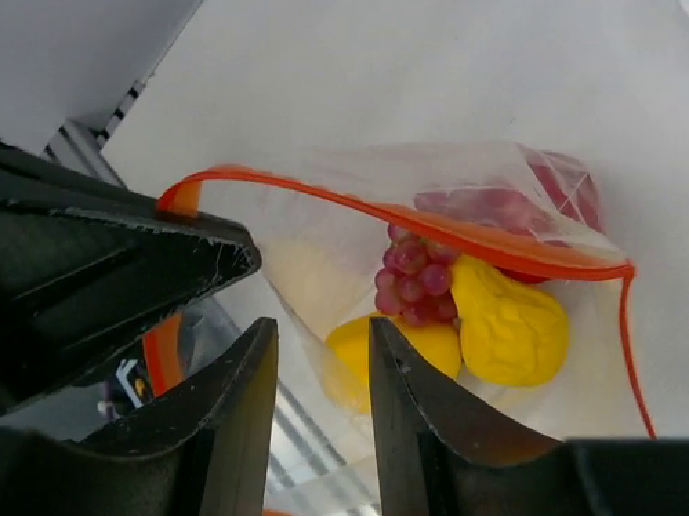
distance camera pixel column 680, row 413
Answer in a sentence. That's 323 millimeters.
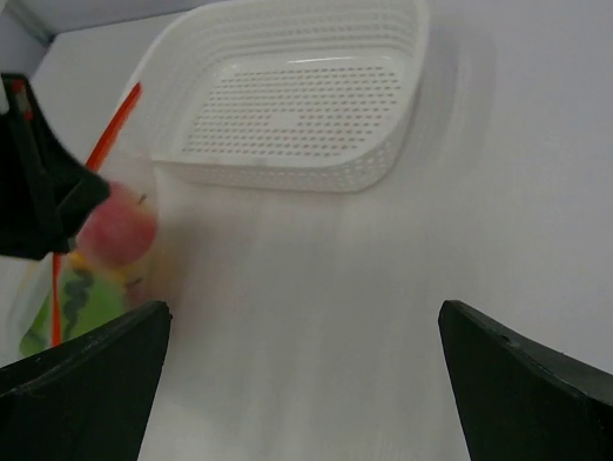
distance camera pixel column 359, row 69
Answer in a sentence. That's 562 millimeters.
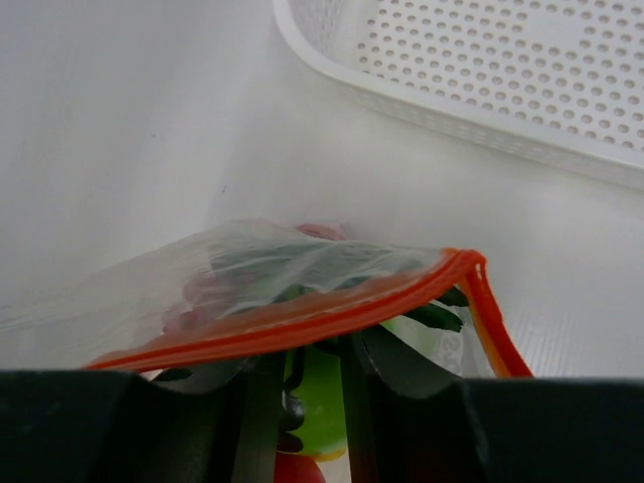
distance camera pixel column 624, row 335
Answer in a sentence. That's 253 millimeters.
